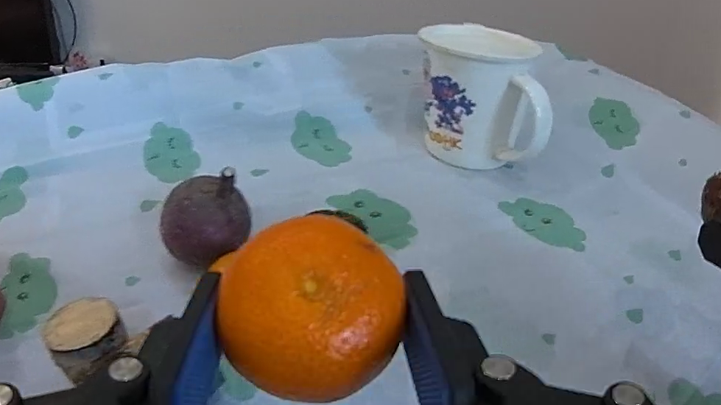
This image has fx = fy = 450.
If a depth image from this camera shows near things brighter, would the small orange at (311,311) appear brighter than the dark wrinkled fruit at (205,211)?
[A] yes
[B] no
A
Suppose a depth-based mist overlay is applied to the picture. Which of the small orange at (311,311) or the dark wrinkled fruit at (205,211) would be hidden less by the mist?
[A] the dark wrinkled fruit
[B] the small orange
B
